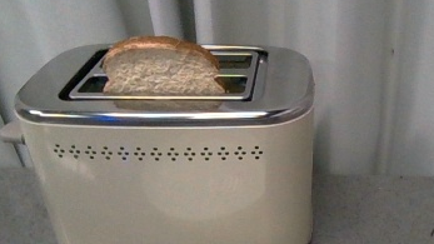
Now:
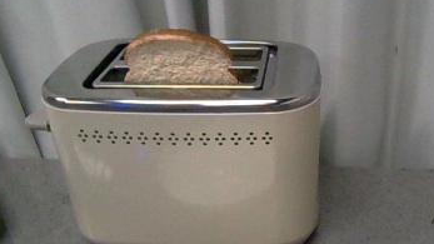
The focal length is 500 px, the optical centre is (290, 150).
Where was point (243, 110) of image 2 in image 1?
[231, 123]
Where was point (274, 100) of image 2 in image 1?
[264, 112]
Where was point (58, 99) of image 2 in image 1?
[31, 112]
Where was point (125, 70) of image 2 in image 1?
[105, 80]
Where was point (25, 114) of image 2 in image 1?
[3, 121]
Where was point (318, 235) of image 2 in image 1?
out of view
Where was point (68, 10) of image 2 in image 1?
[46, 13]
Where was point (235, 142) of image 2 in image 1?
[223, 156]
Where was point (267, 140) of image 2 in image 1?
[256, 155]
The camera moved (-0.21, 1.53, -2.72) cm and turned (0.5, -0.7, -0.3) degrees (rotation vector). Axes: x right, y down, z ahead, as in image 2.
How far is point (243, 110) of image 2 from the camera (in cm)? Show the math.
Same point in image 1: (231, 123)
Lens distortion: small
With the camera's turn undone = (231, 123) rotated by (-0.5, 0.7, 0.3) degrees = (237, 127)
Shift in y = 127 - 110 = 17 px
Pixels from centre = 127 - 150 = -23 px
Depth = (focal length · move down - pixels from centre · move ahead) / shift = (500 · 1.53 - (-23) · (-2.72)) / 17 = (765 - 62.56) / 17 = 702.44 / 17 = 41.3 cm
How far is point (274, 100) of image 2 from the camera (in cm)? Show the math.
Same point in image 1: (264, 112)
Lens distortion: small
With the camera's turn undone = (264, 112) rotated by (-0.5, 0.7, 0.3) degrees = (270, 116)
Shift in y = 116 - 100 = 16 px
Pixels from centre = 116 - 150 = -34 px
Depth = (focal length · move down - pixels from centre · move ahead) / shift = (500 · 1.53 - (-34) · (-2.72)) / 16 = (765 - 92.48) / 16 = 672.52 / 16 = 42.0 cm
